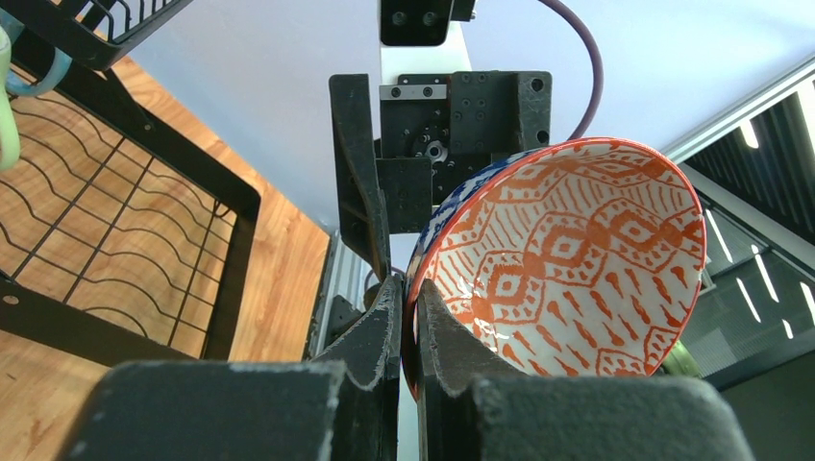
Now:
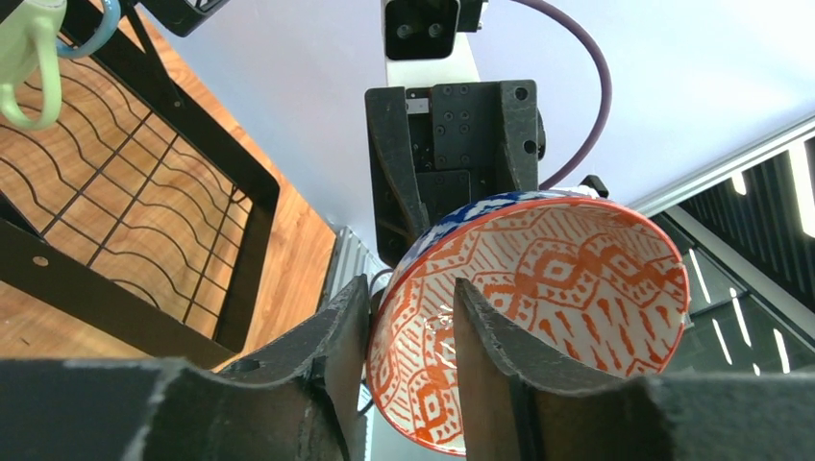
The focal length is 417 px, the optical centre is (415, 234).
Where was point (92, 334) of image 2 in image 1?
[79, 363]
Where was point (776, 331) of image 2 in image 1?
[803, 285]
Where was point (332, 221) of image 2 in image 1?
[325, 223]
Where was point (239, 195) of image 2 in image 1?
[223, 209]
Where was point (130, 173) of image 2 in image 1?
[106, 201]
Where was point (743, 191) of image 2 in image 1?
[754, 142]
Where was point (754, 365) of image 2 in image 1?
[783, 321]
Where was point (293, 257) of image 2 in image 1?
[285, 264]
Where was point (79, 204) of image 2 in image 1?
[56, 237]
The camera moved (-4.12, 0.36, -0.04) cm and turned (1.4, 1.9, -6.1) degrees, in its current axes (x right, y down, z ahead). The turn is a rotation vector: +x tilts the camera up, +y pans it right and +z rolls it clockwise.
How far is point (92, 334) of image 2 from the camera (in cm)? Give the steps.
In image 1: (79, 363)
Lens distortion: small
Corrected for the turn = (79, 363) rotated by (-1.4, -1.9, 6.1) degrees = (40, 339)
Parallax in x = 40 - 92 = -52 px
Pixels from centre = 40 - 415 = -375 px
Depth = (focal length × move right - pixels from centre × move ahead) / parallax = (417 × (-4.12) - (-375) × (-0.04)) / (-52) = (-1718.04 - 15) / (-52) = -1733.04 / (-52) = 33.3 cm
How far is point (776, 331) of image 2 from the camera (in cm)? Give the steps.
In image 1: (803, 285)
Lens distortion: small
Corrected for the turn = (803, 285) rotated by (-1.4, -1.9, 6.1) degrees = (772, 333)
Parallax in x = 772 - 776 = -4 px, too small to triangulate
Depth ≈ 368.9 cm
